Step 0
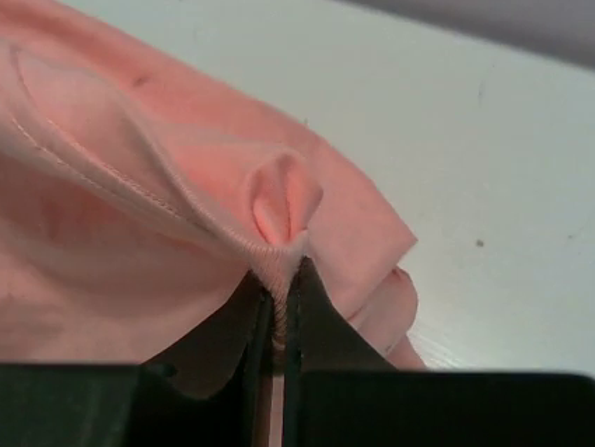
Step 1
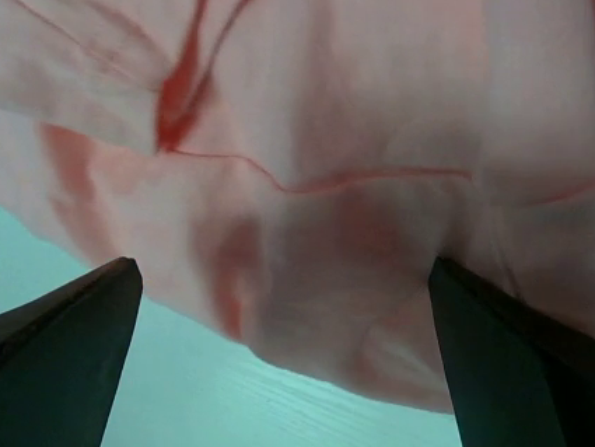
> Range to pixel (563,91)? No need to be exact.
10 cm
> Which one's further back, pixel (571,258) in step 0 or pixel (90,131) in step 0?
pixel (571,258) in step 0
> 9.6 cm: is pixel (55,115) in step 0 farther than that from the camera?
yes
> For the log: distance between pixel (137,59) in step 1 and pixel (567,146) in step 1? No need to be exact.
12 cm
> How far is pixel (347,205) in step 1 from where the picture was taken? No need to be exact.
15 cm
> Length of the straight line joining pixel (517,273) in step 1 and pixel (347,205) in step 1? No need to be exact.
5 cm
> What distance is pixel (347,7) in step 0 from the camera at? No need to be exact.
61 cm
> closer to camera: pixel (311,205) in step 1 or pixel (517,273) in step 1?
pixel (517,273) in step 1
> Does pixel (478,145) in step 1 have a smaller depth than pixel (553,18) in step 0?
yes
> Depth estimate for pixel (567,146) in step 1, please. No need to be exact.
10 cm
